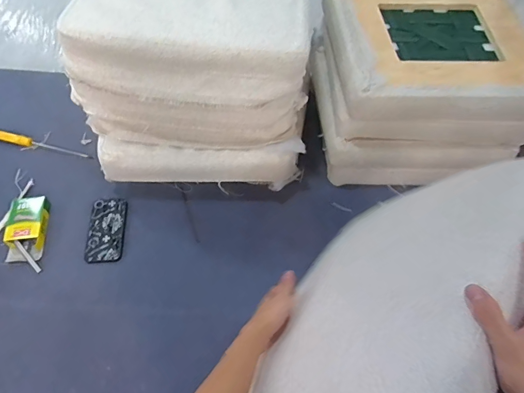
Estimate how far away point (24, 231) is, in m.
0.847
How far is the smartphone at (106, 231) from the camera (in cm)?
88.8
